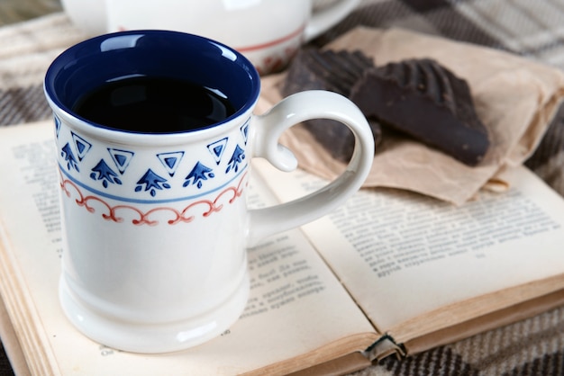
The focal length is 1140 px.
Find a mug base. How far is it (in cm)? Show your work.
Pixel: (154, 332)
Endpoints: (75, 325), (235, 321)
Apparent span = √((235 − 75)² + (325 − 321)²) = 160 px
Actual span ≈ 6.6 cm
Distance from the camera = focal length × actual span / apparent span = 1140 × 6.6 / 160 = 47.0 cm
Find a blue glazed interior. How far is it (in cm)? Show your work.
Pixel: (151, 61)
Endpoints: (50, 65), (254, 68)
Apparent span = √((254 − 50)² + (68 − 65)²) = 204 px
Actual span ≈ 8.1 cm
Distance from the camera = focal length × actual span / apparent span = 1140 × 8.1 / 204 = 45.3 cm
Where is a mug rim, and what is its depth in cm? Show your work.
Pixel: (126, 134)
Endpoints: (43, 85), (259, 82)
Apparent span = √((259 − 43)² + (85 − 82)²) = 216 px
Actual span ≈ 8.1 cm
Distance from the camera = focal length × actual span / apparent span = 1140 × 8.1 / 216 = 42.8 cm
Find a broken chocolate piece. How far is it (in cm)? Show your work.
Pixel: (425, 107)
Endpoints: (366, 73), (488, 141)
Apparent span = √((488 − 366)² + (141 − 73)²) = 140 px
Actual span ≈ 7.3 cm
Distance from the camera = focal length × actual span / apparent span = 1140 × 7.3 / 140 = 59.4 cm
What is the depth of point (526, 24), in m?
0.780
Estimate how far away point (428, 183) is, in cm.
57.9
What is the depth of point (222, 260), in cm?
46.1
